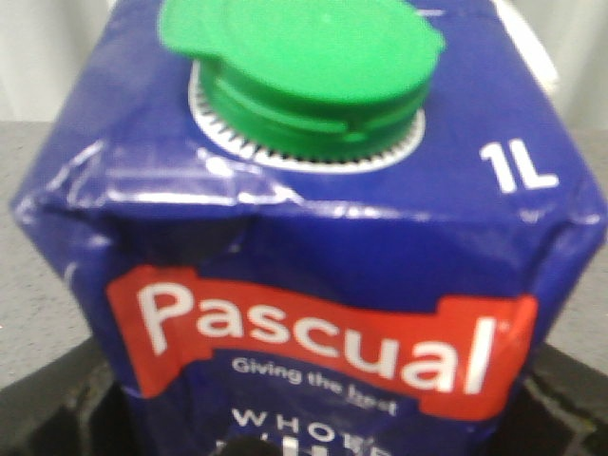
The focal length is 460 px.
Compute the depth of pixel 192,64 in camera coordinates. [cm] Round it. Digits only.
6
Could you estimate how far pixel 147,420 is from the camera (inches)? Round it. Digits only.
3
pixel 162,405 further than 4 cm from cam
yes
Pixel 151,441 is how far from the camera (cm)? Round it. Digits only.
8
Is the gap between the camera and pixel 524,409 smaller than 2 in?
no
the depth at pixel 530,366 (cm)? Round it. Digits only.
6
